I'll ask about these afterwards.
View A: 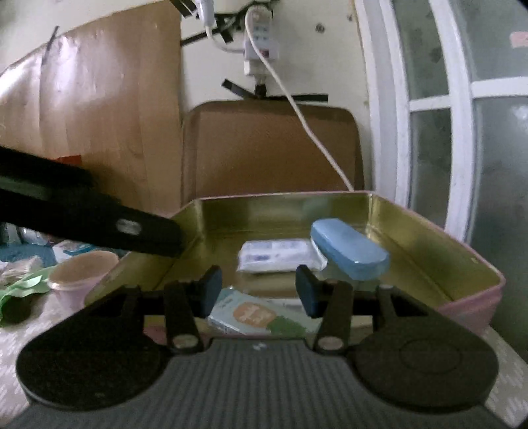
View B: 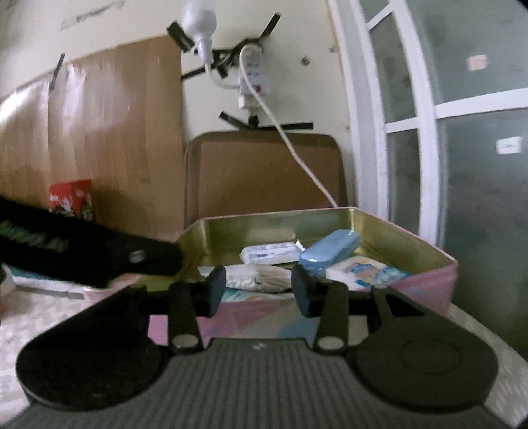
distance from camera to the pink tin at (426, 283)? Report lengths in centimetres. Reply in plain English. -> Estimated at 15.5 cm.
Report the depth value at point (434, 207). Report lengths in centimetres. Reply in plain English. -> Depth: 31.6 cm.
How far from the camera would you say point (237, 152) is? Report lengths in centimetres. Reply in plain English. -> Its depth is about 51.7 cm.
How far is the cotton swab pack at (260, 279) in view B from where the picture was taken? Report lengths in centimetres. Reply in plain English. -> 23.8 cm or so.
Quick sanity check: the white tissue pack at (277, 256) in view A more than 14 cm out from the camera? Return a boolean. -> True
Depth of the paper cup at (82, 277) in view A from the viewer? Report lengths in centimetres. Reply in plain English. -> It's about 18.4 cm away.
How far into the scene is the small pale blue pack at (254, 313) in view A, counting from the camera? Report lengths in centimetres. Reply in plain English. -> 18.3 cm from the camera.
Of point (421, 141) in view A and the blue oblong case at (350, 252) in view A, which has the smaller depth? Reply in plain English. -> the blue oblong case at (350, 252) in view A
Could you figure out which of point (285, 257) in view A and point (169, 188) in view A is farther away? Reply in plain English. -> That would be point (169, 188) in view A.
